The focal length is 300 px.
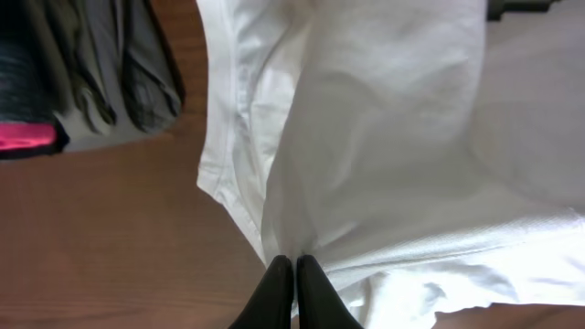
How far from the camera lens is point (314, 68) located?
0.20 m

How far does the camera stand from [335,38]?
0.629 feet

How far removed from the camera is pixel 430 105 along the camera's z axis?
20.7 cm

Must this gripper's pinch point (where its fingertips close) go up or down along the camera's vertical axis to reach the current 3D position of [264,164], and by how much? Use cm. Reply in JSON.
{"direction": "up", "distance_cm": 3.4}

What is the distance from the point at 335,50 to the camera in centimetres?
19.4

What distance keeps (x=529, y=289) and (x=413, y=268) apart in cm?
10.7

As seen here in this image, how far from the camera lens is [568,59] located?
19.4cm

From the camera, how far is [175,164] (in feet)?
0.82

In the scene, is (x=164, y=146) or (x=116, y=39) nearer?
(x=116, y=39)

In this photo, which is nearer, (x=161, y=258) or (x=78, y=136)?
(x=78, y=136)

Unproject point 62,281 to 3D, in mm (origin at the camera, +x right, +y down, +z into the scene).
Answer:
(-245, 123, 309)

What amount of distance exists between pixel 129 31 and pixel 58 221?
20.4 cm

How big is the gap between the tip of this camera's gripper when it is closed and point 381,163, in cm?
14.2

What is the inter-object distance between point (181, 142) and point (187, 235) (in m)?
0.09

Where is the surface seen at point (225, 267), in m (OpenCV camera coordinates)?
(-0.067, 0.098, 0.283)

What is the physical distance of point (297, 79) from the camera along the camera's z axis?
0.688 feet

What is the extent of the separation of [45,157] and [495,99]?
369mm

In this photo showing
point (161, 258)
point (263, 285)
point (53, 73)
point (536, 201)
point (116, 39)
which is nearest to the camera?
point (263, 285)

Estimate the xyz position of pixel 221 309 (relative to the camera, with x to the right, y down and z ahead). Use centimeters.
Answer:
(-7.6, 14.8, 30.2)

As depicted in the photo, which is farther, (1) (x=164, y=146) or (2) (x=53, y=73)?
(1) (x=164, y=146)

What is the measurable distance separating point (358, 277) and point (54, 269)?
1.011 ft

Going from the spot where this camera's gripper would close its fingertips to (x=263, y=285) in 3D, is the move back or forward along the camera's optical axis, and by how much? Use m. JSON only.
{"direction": "back", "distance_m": 0.024}

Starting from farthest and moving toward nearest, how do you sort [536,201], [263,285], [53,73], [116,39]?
[536,201], [116,39], [53,73], [263,285]

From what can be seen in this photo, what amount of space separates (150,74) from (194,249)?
0.523 ft

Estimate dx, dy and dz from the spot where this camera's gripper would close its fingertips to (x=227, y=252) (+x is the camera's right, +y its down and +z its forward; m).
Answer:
(-0.063, 0.048, 0.181)

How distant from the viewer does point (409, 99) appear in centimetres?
20.4

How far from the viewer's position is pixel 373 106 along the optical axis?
0.668ft
